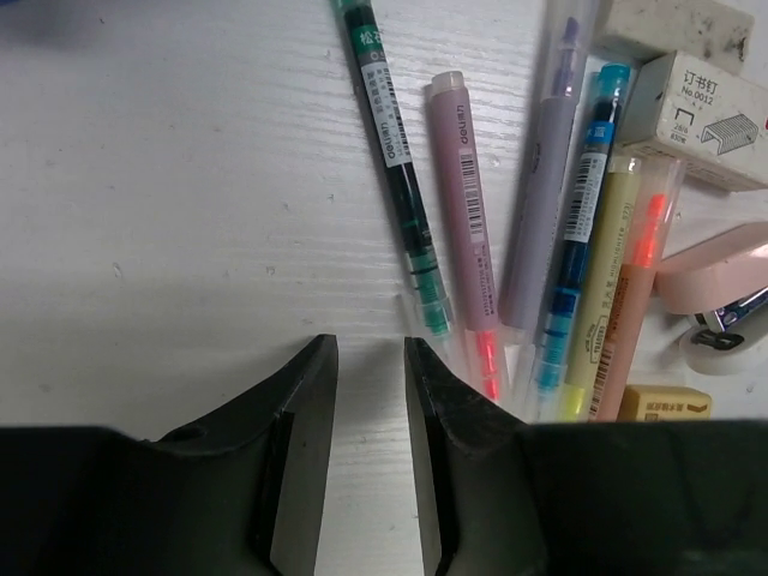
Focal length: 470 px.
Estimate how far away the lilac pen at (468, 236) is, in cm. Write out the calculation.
Real span ≈ 1.1 cm
Edges: (452, 238), (486, 234)
Apparent span = √((486 − 452)² + (238 − 234)²) = 34 px
Depth = focal length × real span ÷ apparent span = 470 × 1.1 ÷ 34 = 15.2 cm
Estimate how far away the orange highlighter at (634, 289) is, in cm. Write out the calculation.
Real span ≈ 1.2 cm
Edges: (617, 286), (651, 293)
Apparent span = √((651 − 617)² + (293 − 286)²) = 35 px
Depth = focal length × real span ÷ apparent span = 470 × 1.2 ÷ 35 = 16.1 cm
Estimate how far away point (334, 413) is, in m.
0.141
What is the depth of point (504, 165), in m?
0.155
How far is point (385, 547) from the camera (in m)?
0.164
